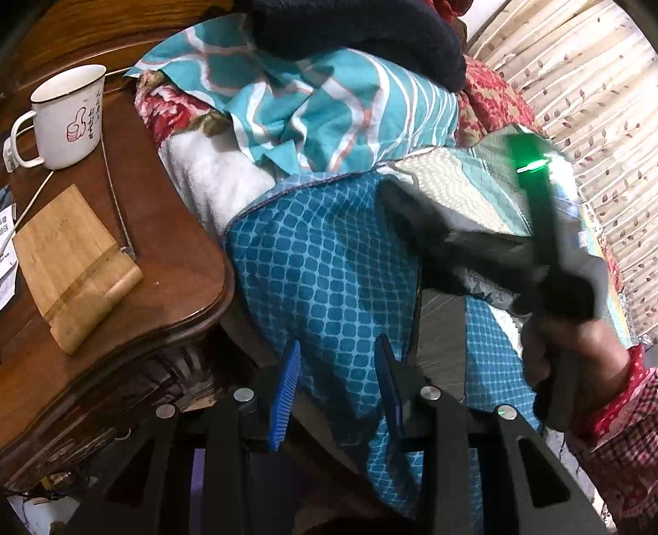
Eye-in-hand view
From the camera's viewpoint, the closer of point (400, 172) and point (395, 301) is point (395, 301).
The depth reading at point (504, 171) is 552 millimetres.
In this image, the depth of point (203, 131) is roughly 225 millimetres.
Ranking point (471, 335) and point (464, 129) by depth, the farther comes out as point (464, 129).
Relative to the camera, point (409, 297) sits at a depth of 222 millimetres.
